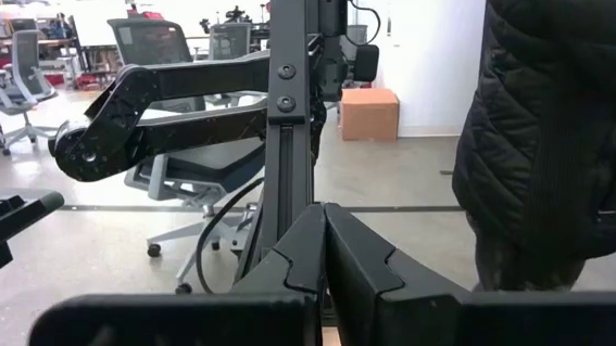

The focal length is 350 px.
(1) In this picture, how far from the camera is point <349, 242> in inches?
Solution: 3.1 inches
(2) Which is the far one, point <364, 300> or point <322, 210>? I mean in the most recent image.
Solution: point <322, 210>
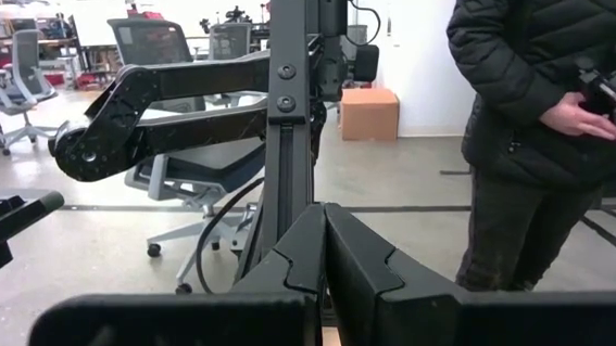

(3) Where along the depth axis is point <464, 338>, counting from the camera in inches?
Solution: 1.4 inches
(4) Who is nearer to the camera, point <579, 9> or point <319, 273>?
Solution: point <319, 273>
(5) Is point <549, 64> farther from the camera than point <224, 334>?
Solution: yep
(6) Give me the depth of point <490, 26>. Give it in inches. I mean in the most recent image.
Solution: 25.5 inches
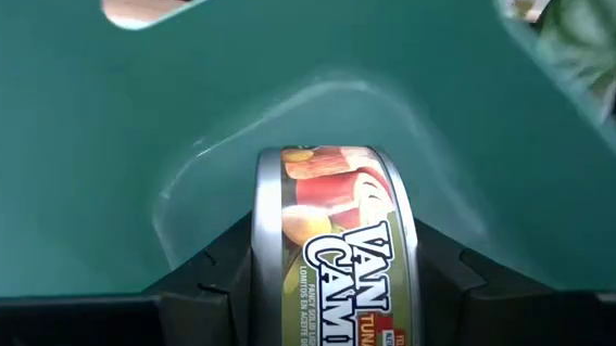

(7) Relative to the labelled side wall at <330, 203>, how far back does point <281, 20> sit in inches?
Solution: 2.6 inches
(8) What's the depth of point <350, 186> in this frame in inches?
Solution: 3.3 inches
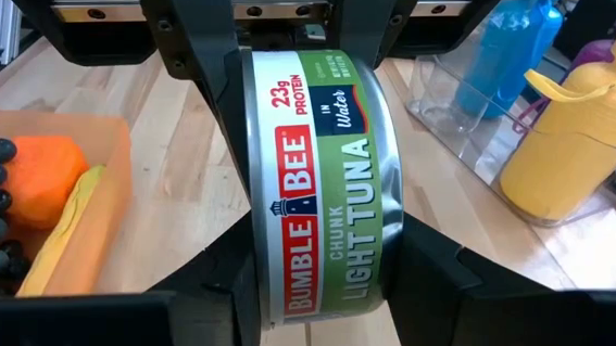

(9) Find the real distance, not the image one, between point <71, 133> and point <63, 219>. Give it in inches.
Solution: 3.2 inches
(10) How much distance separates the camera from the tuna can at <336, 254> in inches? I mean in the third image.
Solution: 2.9 inches
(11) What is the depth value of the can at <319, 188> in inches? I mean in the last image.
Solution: 3.2 inches
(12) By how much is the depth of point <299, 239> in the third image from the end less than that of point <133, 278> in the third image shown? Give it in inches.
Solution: 2.6 inches
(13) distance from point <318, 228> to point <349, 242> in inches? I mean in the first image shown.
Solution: 0.4 inches
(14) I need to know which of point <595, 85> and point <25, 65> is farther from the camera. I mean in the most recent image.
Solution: point <25, 65>
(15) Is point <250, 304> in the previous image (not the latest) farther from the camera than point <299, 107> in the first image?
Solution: nope
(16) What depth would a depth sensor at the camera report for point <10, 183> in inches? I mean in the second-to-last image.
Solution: 4.1 inches
